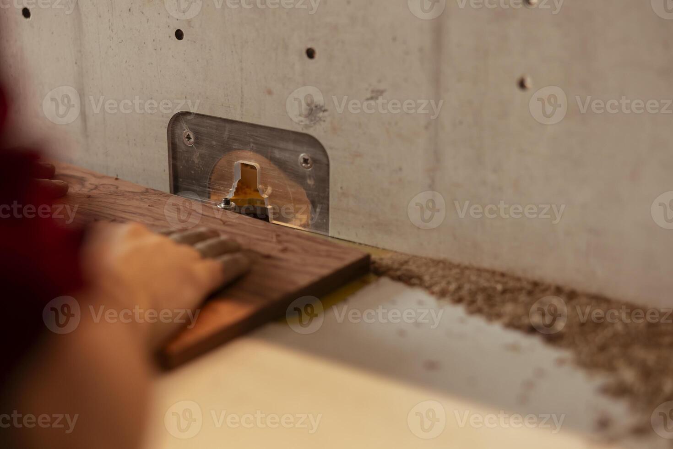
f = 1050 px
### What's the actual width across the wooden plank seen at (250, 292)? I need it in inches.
approx. 5.1 in

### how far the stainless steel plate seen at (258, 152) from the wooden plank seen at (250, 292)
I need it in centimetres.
approx. 20.4 cm

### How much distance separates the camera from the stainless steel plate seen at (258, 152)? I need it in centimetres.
approx. 94.0 cm

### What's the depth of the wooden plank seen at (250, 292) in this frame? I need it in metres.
approx. 0.771 m

